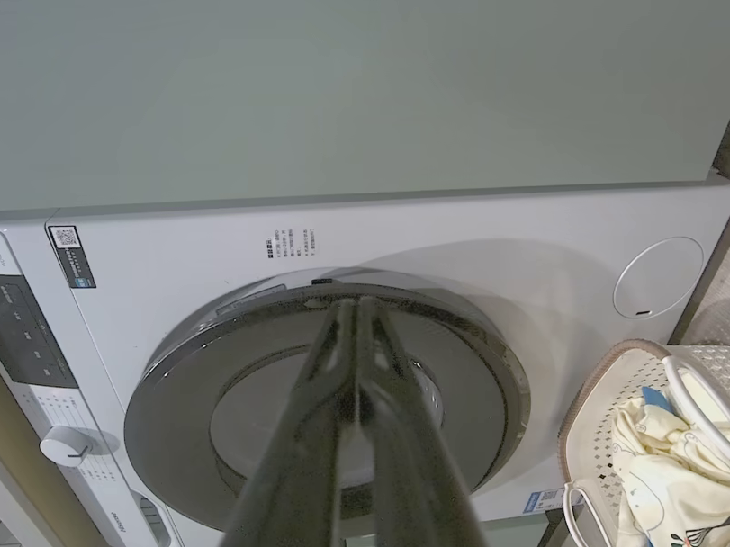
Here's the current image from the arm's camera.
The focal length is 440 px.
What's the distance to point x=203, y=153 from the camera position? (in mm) 357 millimeters
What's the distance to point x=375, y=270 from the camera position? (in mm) 442 millimeters
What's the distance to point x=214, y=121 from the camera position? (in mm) 346 millimeters
